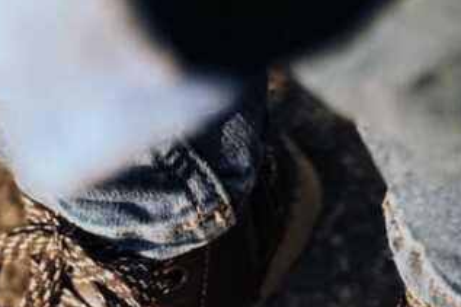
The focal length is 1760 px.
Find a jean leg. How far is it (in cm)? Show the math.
Pixel: (159, 181)
Opposite edges: (22, 189), (255, 175)
Size in pixels = √((255 − 22)² + (189 − 175)²) = 233 px
Actual size ≈ 7.1 cm
Distance = focal length × actual size ÷ size in pixels = 1760 × 7.1 ÷ 233 = 53.6 cm
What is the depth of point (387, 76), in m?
0.40
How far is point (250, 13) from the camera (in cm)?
39.4
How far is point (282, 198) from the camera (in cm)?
61.3
